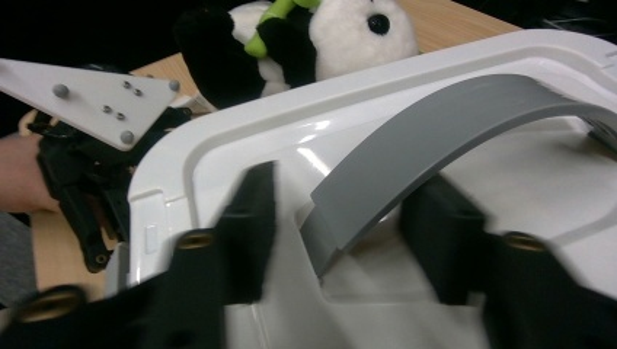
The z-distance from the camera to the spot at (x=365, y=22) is 272 millimetres.
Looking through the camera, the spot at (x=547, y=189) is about 101 millimetres away.
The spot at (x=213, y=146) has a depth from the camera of 146 millimetres.
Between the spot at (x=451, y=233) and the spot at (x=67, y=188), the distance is 214 millimetres.
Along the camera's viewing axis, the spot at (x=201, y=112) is 346 millimetres out.
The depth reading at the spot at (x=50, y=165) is 187 millimetres.
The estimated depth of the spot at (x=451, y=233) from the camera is 68 millimetres.
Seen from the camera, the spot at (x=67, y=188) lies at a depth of 189 millimetres.
